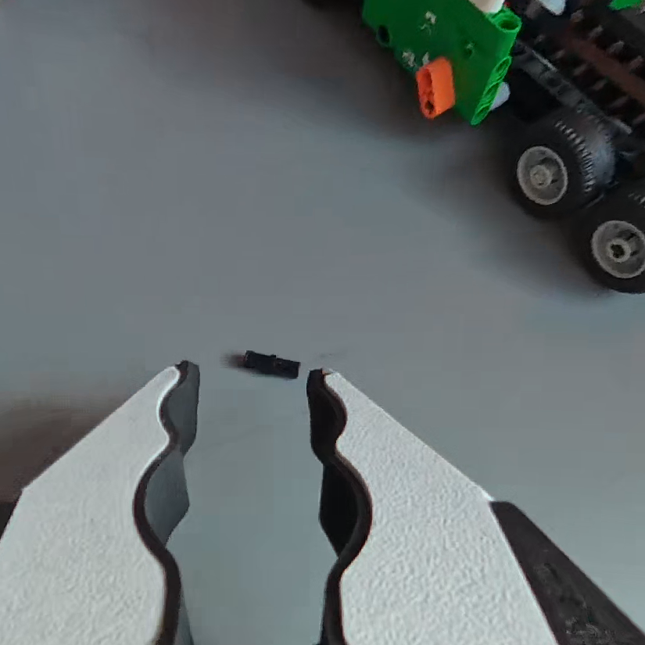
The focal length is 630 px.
By my estimate, pixel (x=271, y=216) is 210 mm from the camera.
The camera sees pixel (x=517, y=75) at a depth of 226 mm.
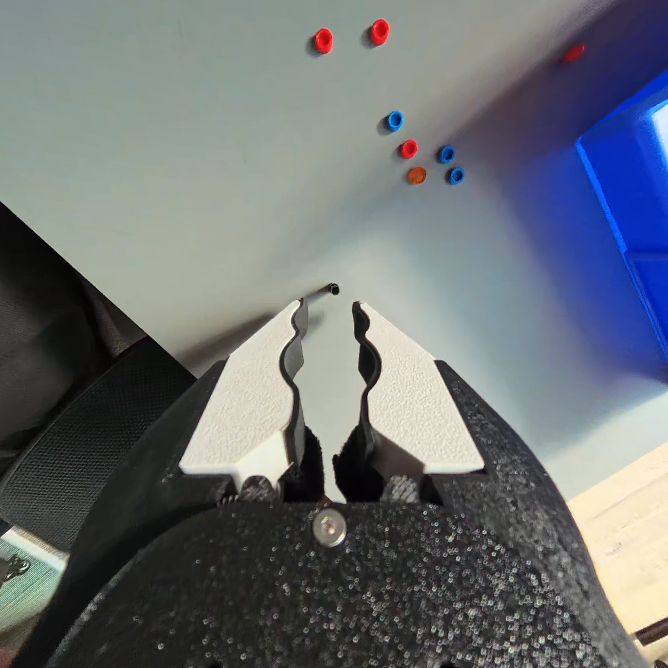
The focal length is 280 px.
By my estimate, pixel (x=166, y=245) is 151 mm from the camera.
The camera sees pixel (x=349, y=72) at a depth of 133 mm.
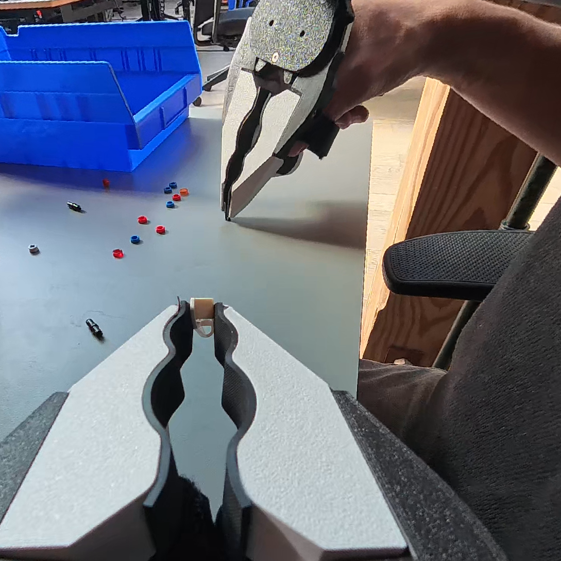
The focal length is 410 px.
By my estimate, pixel (x=491, y=112) is 391 mm from the camera.
The camera sees pixel (x=169, y=69) at a depth of 578 mm.
